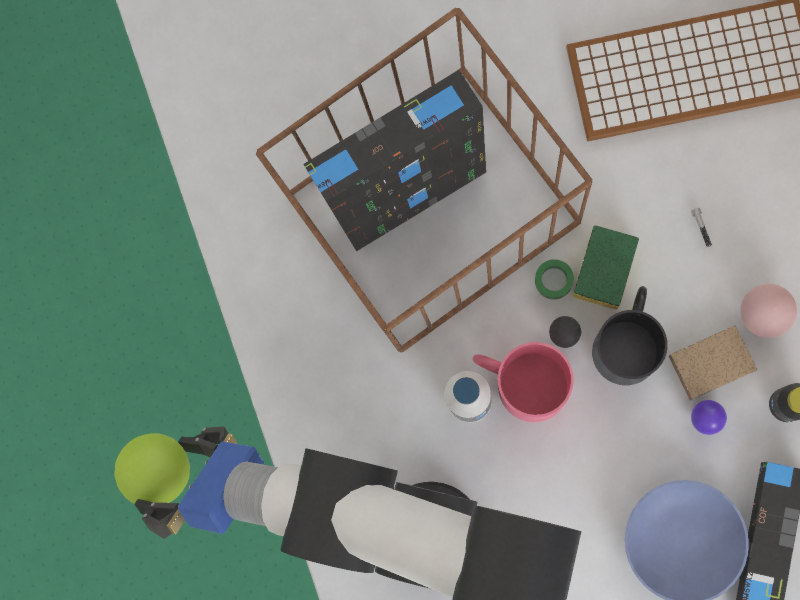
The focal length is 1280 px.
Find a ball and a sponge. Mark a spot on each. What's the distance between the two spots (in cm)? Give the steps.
Ball: pixel (565, 331), depth ≈ 158.0 cm
Sponge: pixel (606, 267), depth ≈ 159.1 cm
Gap across the image ≈ 9.5 cm
Depth gap = 159.1 − 158.0 = 1.1 cm
Distance = √(gap across the image² + depth gap²) = √(9.5² + 1.1²) = 9.6 cm
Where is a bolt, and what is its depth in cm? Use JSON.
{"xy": [701, 226], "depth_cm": 161.6}
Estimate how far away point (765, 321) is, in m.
1.54
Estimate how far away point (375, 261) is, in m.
1.65
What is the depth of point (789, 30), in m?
1.64
